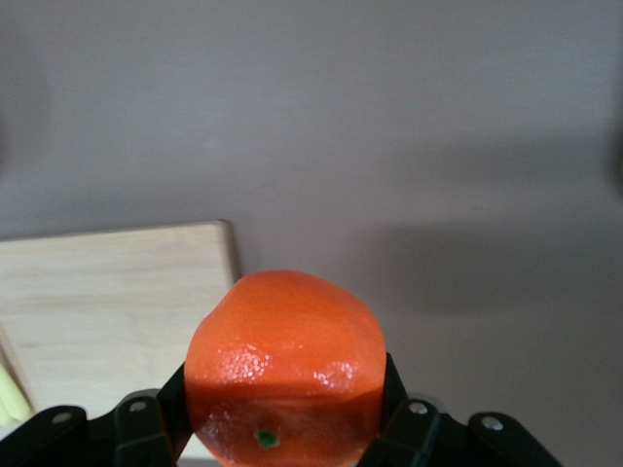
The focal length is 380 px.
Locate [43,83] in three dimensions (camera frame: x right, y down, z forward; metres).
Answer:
(-0.224, -0.128, 0.309)

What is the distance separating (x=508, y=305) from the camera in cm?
29.9

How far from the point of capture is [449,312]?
0.308m

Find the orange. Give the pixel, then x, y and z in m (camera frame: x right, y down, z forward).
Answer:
[285,364], at (-0.009, 0.039, 0.117)

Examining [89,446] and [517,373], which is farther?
[517,373]

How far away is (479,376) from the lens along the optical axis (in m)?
0.319

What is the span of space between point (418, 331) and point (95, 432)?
0.258m

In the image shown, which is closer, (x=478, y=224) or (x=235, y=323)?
(x=235, y=323)

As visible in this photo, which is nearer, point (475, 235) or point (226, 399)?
point (226, 399)

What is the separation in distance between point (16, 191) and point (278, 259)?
0.250m

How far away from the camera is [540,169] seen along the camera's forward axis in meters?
0.269

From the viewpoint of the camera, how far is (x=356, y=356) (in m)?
0.122

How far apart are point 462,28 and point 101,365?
1.381 ft

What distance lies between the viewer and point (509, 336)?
0.305 meters

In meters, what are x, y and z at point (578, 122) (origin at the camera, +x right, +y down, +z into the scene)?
(0.182, -0.080, 0.258)

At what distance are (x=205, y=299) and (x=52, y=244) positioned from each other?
0.493 ft

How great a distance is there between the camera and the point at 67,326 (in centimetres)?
35.8

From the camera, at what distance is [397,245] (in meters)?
0.300
